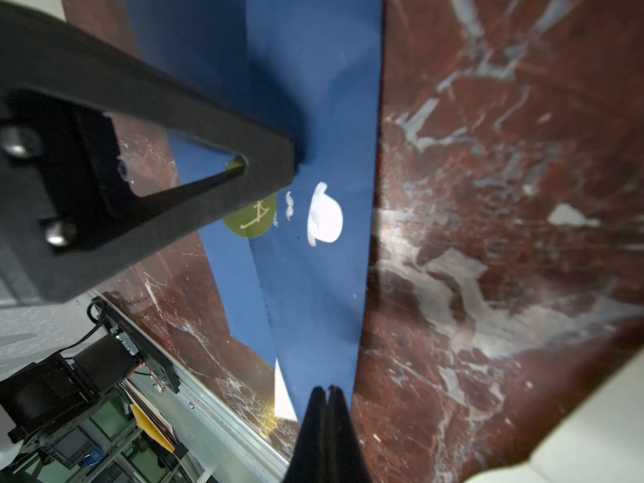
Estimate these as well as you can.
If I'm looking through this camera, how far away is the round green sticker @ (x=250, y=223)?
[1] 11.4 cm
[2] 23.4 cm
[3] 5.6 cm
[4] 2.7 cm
1
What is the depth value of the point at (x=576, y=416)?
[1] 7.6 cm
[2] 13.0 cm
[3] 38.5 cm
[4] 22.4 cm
1
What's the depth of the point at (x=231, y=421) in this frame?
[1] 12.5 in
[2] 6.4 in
1
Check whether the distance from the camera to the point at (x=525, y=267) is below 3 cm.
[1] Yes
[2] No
2
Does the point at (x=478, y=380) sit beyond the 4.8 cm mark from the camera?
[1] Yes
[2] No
1
